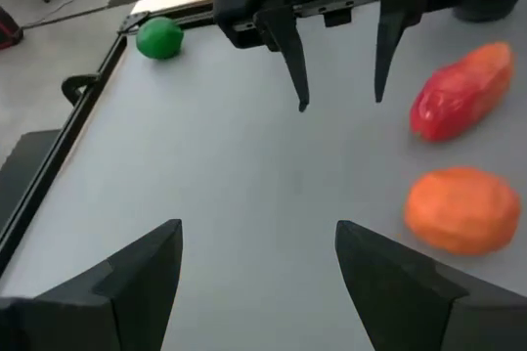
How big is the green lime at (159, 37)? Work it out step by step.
Actual size ≈ 8.1 cm
Edge pixels: (138, 32), (181, 43)
Size in the image = √((181 - 138)² + (43 - 32)²) = 44 px
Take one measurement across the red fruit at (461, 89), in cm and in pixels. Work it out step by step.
Actual size ≈ 6.1 cm
Edge pixels: (445, 67), (481, 118)
Size in the image = √((481 - 445)² + (118 - 67)²) = 62 px
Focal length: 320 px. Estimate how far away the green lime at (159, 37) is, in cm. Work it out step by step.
Depth = focal length × actual size / size in the image = 320 × 8.1 / 44 = 58.9 cm
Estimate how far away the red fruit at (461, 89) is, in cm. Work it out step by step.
Depth = focal length × actual size / size in the image = 320 × 6.1 / 62 = 31.5 cm
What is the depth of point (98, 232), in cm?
40.5
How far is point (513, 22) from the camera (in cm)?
39.7
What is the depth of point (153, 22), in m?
0.580
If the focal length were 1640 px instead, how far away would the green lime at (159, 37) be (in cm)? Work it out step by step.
Depth = focal length × actual size / size in the image = 1640 × 8.1 / 44 = 301.9 cm
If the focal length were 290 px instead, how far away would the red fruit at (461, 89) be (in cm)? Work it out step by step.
Depth = focal length × actual size / size in the image = 290 × 6.1 / 62 = 28.5 cm
